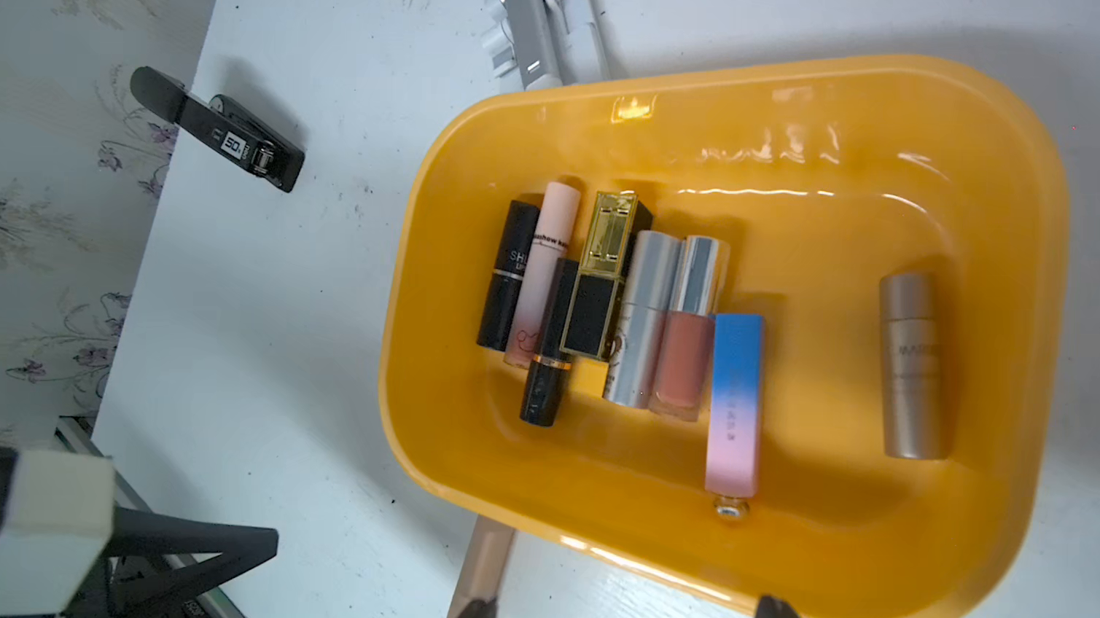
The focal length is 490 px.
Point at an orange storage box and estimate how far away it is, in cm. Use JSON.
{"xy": [863, 167], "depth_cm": 19.4}
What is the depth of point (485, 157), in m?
0.234
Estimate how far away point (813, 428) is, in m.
0.205
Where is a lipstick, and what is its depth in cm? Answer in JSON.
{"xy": [498, 313], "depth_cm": 25.8}
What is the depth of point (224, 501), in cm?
38.1
